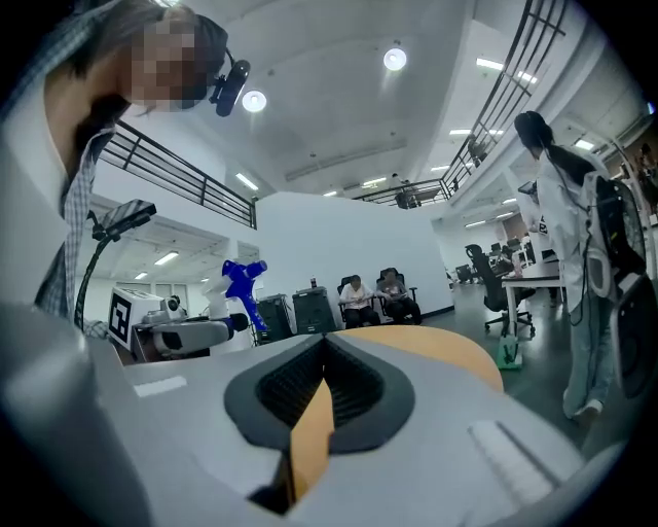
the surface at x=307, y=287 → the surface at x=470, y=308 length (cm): 283.6
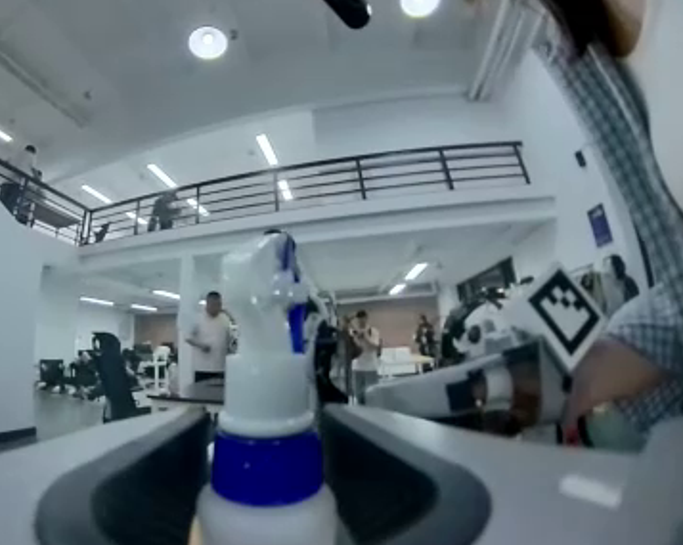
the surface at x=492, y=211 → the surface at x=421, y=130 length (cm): 160.0
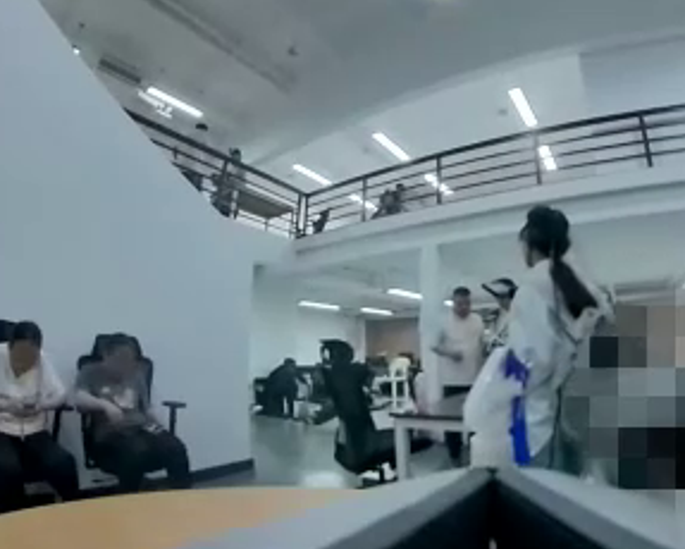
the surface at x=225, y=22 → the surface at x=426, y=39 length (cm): 262.5
